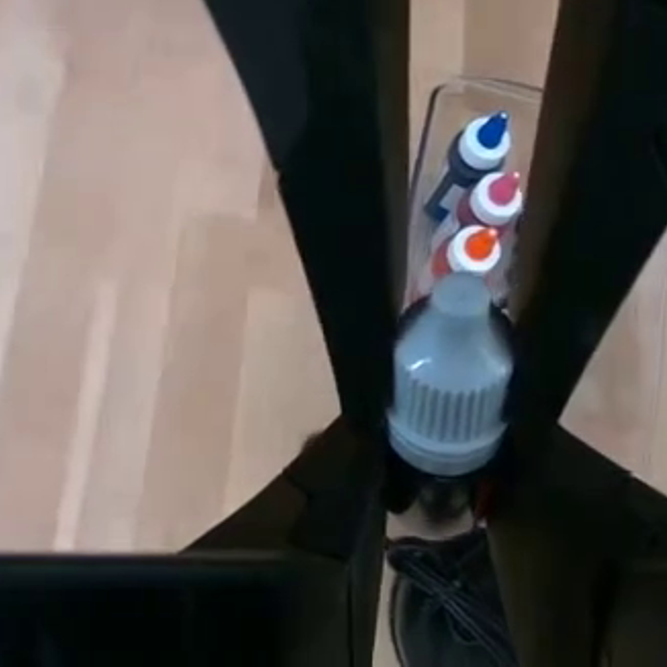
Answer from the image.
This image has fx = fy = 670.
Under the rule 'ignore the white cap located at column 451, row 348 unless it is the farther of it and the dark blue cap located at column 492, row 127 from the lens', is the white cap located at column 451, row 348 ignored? yes
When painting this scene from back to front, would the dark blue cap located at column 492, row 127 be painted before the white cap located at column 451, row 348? yes
